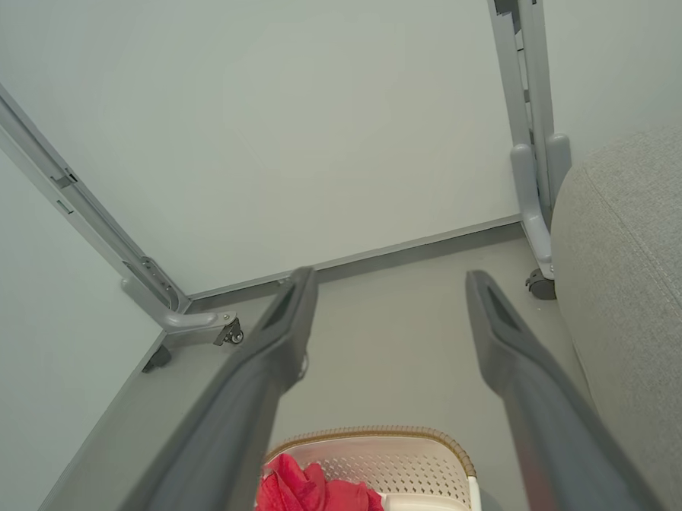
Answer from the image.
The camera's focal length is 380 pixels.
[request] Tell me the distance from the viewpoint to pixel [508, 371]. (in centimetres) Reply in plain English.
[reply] I'd say 7.7cm.
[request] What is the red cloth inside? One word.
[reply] Basket
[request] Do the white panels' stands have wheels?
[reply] Yes, they have wheels.
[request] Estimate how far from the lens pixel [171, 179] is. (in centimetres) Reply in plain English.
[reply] Maybe 89.1cm.
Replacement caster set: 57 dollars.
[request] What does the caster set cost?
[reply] The caster set costs 57 dollars.
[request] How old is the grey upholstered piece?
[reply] The photo doesn't show how old it is, so I can't tell.
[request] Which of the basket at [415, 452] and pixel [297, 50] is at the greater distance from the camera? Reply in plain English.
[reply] Farther: pixel [297, 50]
